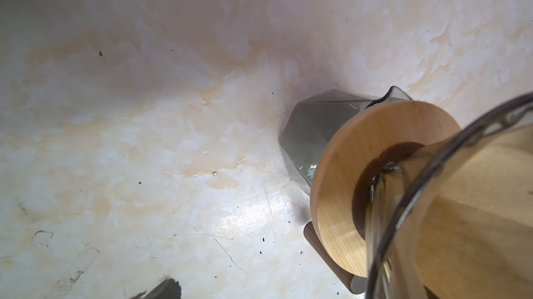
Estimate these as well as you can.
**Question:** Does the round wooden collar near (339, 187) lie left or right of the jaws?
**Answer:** right

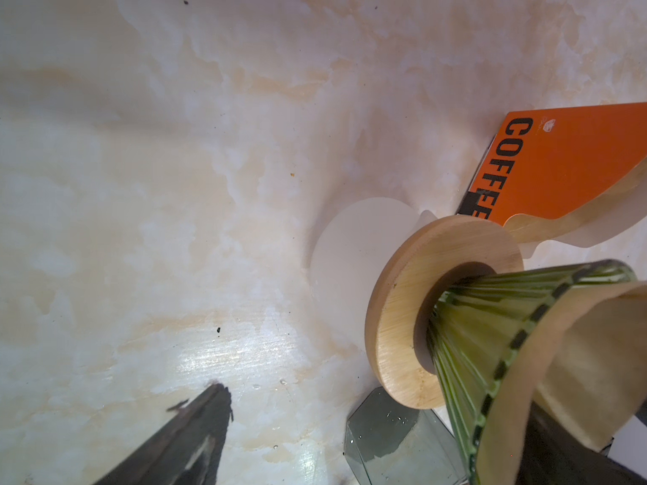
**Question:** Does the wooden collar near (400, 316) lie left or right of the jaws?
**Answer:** right

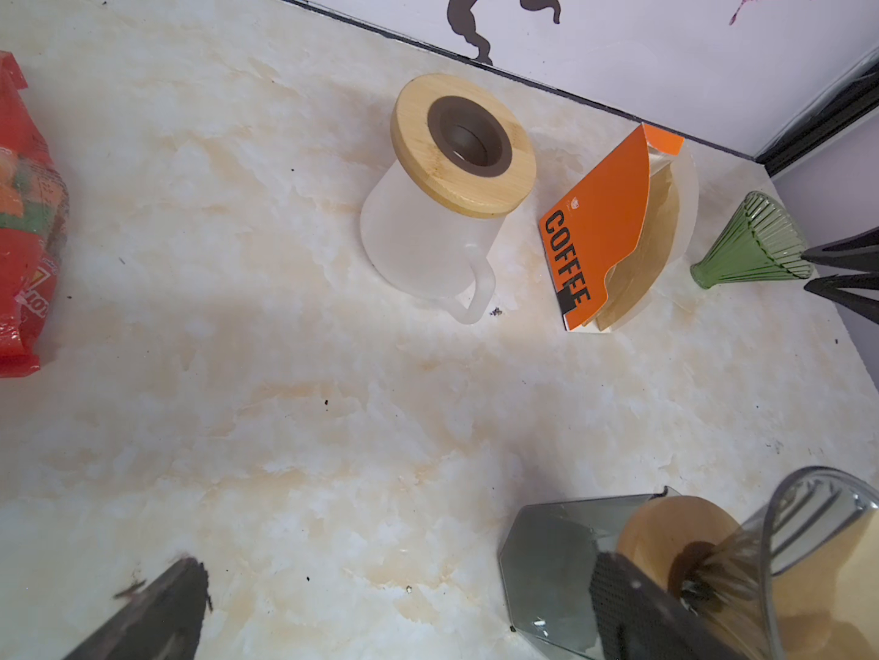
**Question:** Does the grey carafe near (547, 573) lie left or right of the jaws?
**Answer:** right

